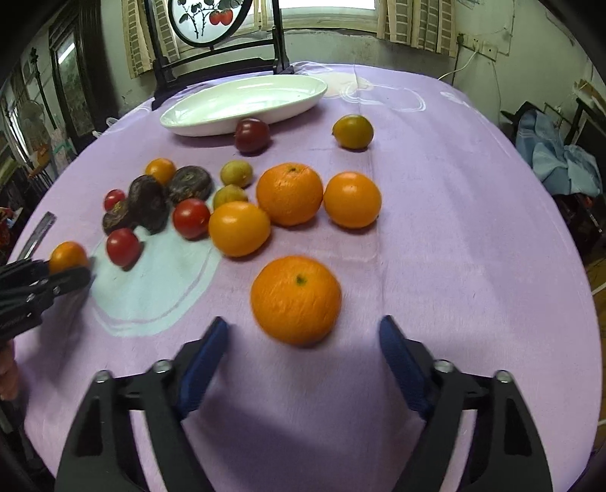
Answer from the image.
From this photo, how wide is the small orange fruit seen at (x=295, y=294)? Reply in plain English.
4.2 centimetres or so.

